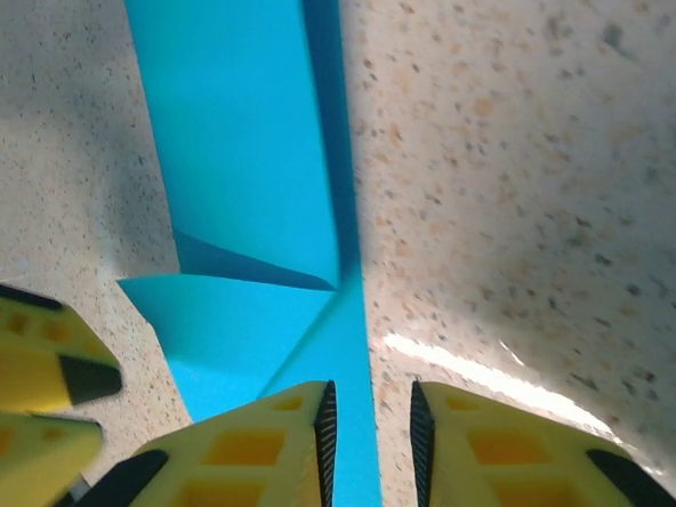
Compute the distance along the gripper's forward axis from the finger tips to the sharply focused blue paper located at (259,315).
About 2.5 inches.

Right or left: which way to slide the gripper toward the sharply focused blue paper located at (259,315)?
Left, I think.

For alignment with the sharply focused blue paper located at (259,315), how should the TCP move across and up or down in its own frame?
It's 1.6 inches left and 0.9 inches down.

